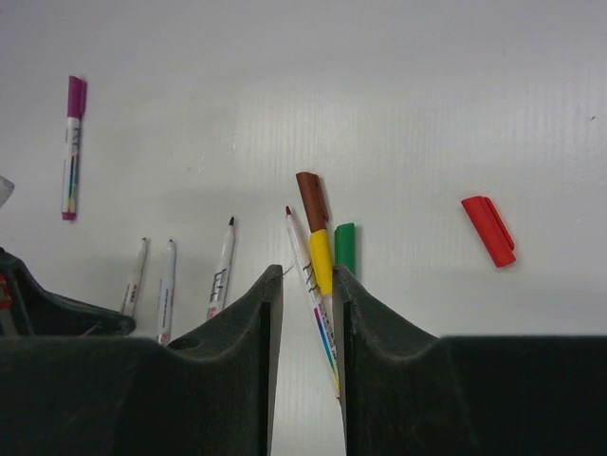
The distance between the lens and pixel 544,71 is 0.203 meters.
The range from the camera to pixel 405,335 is 0.078 meters.
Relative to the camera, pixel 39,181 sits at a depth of 0.383 meters.
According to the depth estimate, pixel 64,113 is 0.373 meters from the camera.
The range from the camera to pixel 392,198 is 0.233 meters.
